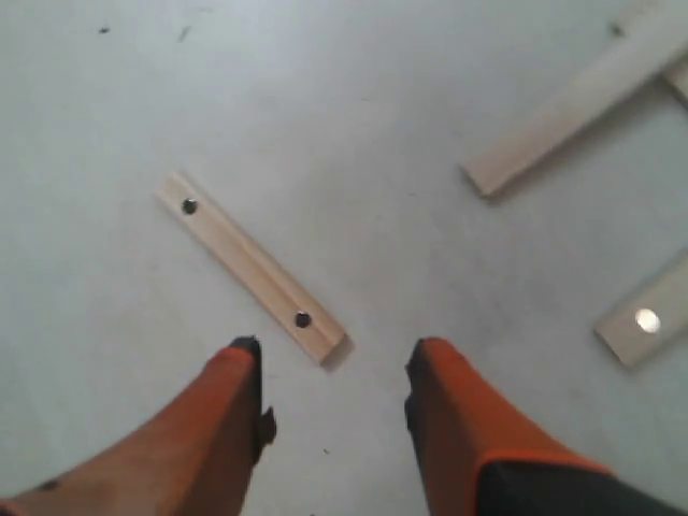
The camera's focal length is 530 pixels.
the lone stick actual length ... 0.12 m
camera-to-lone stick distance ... 0.24 m
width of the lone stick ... 0.02 m
